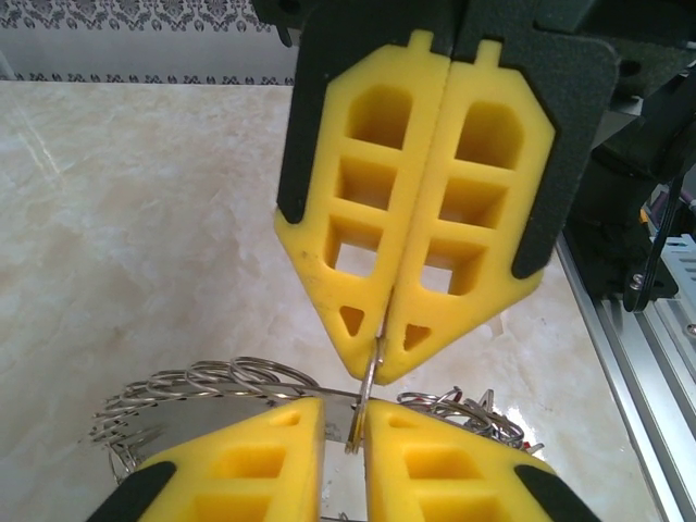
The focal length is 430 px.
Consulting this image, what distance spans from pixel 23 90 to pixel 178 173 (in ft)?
0.996

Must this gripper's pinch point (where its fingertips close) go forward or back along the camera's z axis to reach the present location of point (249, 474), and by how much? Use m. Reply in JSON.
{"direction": "back", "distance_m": 0.020}

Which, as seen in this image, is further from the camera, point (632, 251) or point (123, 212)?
point (123, 212)

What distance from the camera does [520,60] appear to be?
68 mm

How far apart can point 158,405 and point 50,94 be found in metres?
0.602

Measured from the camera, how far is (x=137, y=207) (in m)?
0.414

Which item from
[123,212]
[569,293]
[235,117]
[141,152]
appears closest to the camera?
[569,293]

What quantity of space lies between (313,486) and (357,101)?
66 mm

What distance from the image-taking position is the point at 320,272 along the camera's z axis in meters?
0.082

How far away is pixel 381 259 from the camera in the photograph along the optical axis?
8.0 centimetres

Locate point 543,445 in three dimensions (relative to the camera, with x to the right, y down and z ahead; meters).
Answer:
(0.128, 0.115, 0.269)

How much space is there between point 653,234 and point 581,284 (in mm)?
105

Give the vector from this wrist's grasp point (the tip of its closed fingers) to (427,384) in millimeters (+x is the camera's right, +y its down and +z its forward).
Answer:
(60, 49, 204)

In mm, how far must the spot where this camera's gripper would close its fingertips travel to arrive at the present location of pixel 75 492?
247

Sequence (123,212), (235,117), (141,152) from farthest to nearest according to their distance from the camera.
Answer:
(235,117) > (141,152) > (123,212)

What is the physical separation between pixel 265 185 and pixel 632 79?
0.367m

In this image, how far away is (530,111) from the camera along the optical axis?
70 millimetres

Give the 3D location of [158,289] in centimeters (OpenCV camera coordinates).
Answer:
(-15.0, 2.1, 34.9)

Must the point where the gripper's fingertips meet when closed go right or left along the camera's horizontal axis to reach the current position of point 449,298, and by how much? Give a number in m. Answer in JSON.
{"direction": "right", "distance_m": 0.019}

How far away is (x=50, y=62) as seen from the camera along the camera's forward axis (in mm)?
634

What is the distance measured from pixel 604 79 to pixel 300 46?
5.0cm

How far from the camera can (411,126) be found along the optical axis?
0.074 metres

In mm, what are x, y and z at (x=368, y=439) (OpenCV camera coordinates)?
(5, 32, 79)

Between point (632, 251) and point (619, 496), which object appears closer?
point (619, 496)

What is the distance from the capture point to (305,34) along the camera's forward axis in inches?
2.88

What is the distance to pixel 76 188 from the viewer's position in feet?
1.411

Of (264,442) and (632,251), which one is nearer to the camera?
(264,442)
